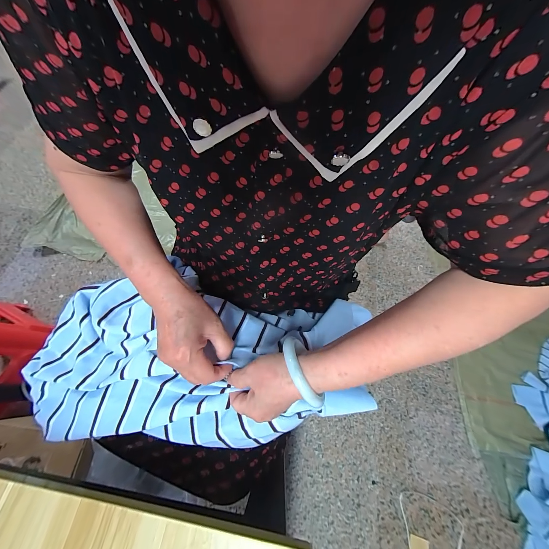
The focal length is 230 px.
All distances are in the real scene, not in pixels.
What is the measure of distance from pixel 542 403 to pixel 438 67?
127.5 centimetres

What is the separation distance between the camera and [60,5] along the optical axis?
129 mm

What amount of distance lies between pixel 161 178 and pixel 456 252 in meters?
0.261

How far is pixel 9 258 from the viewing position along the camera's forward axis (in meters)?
1.251

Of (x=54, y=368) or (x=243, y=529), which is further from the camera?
(x=54, y=368)

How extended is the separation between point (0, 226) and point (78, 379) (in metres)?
1.725

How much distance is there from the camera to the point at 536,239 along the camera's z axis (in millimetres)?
157

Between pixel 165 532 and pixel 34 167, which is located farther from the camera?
pixel 34 167

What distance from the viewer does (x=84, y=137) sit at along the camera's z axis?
0.702ft

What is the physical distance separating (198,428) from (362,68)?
0.380m

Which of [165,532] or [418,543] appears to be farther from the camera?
[418,543]

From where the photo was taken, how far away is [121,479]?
708mm

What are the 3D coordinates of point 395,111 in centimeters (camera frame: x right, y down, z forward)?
(6.9, -9.3, 13.2)

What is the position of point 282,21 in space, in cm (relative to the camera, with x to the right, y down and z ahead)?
(0.4, -12.8, 11.6)

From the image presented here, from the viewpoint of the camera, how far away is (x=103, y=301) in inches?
12.32

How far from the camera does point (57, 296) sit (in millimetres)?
1131

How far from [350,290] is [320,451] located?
71.2cm

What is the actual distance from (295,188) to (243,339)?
20.2 centimetres

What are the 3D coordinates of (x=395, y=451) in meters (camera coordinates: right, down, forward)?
(0.430, 0.630, 0.821)

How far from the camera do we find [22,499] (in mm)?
231

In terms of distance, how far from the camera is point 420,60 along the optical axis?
0.111 metres

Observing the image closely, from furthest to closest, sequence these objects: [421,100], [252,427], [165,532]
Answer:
[252,427] > [165,532] > [421,100]

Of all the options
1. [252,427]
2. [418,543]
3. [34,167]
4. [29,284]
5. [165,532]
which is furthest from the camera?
[34,167]
